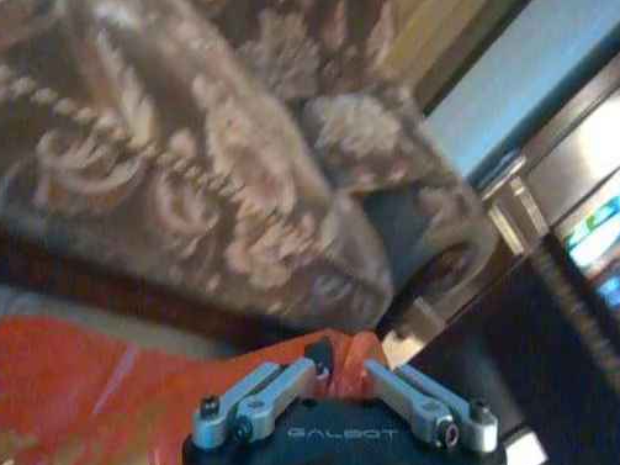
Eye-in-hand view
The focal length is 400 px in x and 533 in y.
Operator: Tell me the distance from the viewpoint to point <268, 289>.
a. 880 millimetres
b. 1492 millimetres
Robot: a
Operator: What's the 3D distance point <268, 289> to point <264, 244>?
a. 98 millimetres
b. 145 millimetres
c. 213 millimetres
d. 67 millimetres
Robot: a
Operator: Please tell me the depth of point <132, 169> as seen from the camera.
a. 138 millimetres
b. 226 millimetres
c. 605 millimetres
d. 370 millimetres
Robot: c
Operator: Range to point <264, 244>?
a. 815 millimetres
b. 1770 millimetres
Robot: a
